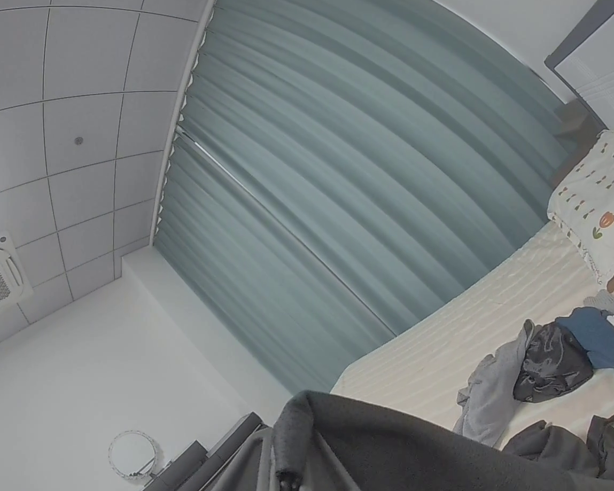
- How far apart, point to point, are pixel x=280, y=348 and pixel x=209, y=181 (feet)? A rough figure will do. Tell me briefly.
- Estimated: 6 feet.
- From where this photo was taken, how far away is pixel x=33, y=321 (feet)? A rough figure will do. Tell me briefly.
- Somewhere near 7 feet.
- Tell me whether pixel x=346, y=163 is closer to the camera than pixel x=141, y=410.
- Yes
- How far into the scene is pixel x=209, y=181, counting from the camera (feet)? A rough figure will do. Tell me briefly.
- Somewhere near 8 feet.
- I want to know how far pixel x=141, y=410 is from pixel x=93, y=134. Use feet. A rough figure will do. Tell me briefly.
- Around 9 feet, point to point.
